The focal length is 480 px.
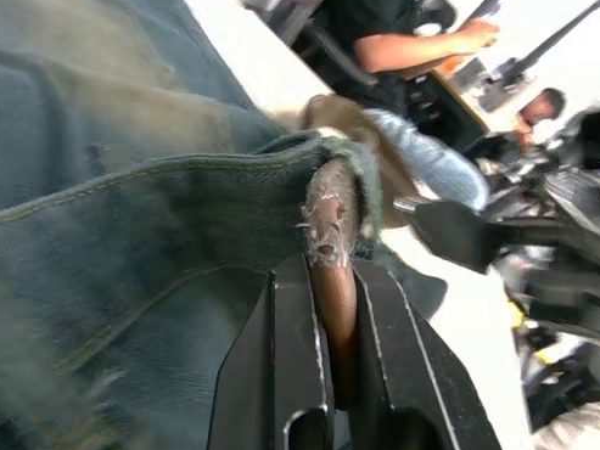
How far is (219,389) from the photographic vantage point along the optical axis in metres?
0.064

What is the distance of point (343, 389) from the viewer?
73 millimetres

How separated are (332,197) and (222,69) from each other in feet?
1.049

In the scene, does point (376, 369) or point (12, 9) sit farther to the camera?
point (12, 9)

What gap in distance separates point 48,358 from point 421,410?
97mm

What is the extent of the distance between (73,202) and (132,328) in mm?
41

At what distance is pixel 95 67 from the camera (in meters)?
0.248

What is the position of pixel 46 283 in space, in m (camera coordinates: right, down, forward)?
(-0.068, 0.016, 0.126)

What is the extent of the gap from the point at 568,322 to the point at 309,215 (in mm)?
156

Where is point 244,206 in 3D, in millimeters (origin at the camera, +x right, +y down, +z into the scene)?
(-16, -5, 136)

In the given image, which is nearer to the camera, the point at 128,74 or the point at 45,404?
the point at 45,404

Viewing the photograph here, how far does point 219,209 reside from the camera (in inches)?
5.57

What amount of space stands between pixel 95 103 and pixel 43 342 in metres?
0.138

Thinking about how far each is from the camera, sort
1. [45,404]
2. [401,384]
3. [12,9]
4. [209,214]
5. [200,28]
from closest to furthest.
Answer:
1. [401,384]
2. [45,404]
3. [209,214]
4. [12,9]
5. [200,28]

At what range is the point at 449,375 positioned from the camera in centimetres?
6.6

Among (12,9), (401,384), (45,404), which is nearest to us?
(401,384)

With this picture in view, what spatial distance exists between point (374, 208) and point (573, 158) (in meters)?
0.163

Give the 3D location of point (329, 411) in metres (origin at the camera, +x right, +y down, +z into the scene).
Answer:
(0.004, 0.024, 0.061)

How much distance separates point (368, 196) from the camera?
0.358 feet

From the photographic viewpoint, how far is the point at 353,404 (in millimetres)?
73

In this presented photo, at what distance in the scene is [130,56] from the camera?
285 millimetres

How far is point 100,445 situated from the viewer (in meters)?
0.117

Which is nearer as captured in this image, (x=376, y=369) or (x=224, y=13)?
(x=376, y=369)
